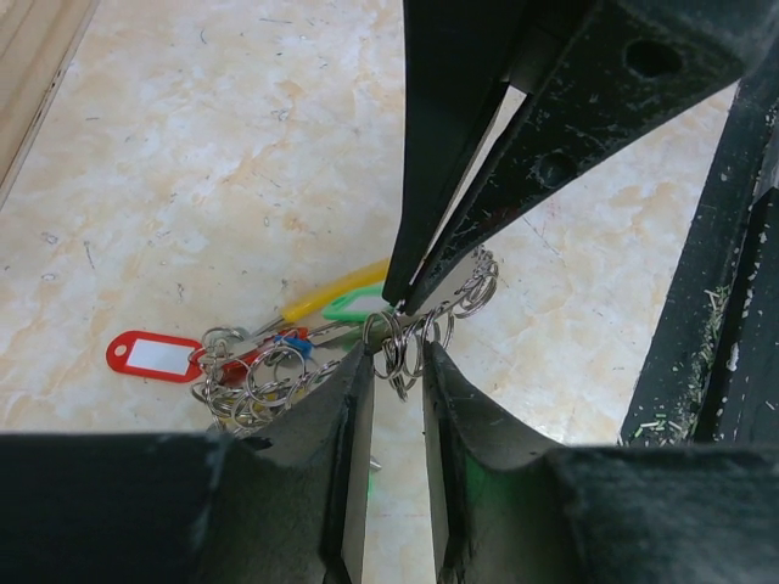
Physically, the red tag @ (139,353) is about 4.4 cm in length.
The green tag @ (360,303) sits 17.7 cm from the camera.
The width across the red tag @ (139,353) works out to 2.1 cm.
